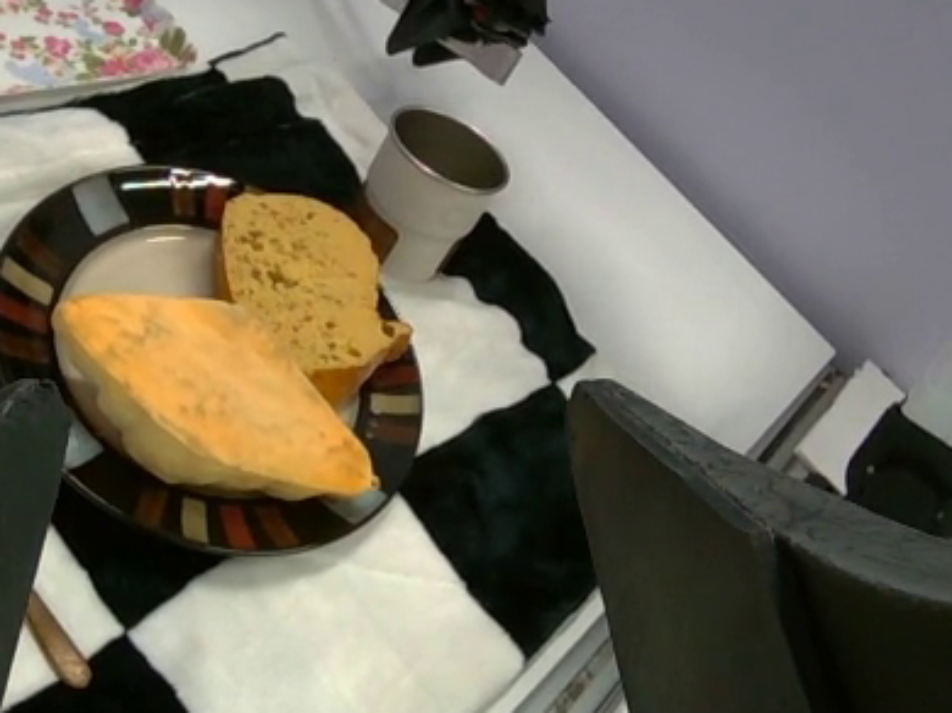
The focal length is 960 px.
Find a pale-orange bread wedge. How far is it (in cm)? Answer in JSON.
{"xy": [203, 396], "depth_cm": 40.4}
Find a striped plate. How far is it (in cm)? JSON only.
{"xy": [128, 208], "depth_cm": 49.5}
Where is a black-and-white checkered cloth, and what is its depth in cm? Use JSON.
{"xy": [269, 697], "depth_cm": 38.4}
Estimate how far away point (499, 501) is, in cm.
50.7
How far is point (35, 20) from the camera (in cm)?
59.3
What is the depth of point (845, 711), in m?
0.067
